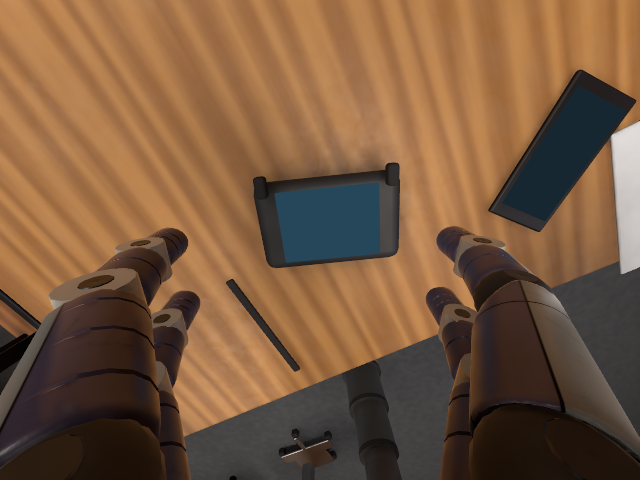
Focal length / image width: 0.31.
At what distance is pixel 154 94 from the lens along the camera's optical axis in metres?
0.32

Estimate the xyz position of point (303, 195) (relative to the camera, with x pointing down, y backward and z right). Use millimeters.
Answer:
(-63, -321, -23)

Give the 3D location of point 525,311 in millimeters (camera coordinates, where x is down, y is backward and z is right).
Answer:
(25, -77, 70)

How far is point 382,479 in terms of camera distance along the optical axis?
639mm

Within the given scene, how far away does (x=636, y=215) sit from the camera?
1.301 feet

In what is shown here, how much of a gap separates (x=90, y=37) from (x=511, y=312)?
52.4 cm

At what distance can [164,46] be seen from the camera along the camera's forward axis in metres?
0.30

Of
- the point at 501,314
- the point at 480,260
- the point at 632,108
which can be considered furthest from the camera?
the point at 632,108

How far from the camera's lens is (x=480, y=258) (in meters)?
0.13

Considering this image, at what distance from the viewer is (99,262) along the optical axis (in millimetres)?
410

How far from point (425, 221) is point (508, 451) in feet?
1.28

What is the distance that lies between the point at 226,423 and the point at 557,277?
2.12 metres

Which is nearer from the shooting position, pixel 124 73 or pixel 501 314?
pixel 501 314

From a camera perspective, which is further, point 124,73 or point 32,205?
point 32,205

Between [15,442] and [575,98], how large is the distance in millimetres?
568

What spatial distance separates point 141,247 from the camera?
5.40 inches

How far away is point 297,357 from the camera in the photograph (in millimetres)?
496

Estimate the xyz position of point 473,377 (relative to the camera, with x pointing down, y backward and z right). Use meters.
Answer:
(0.041, -0.068, 0.046)

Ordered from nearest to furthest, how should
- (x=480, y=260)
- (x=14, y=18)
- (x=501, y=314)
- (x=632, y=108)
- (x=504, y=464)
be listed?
(x=504, y=464), (x=501, y=314), (x=480, y=260), (x=14, y=18), (x=632, y=108)

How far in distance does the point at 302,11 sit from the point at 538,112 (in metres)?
0.37

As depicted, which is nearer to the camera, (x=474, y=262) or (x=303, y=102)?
(x=474, y=262)

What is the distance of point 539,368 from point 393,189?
292 millimetres

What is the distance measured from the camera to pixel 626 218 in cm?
39.8
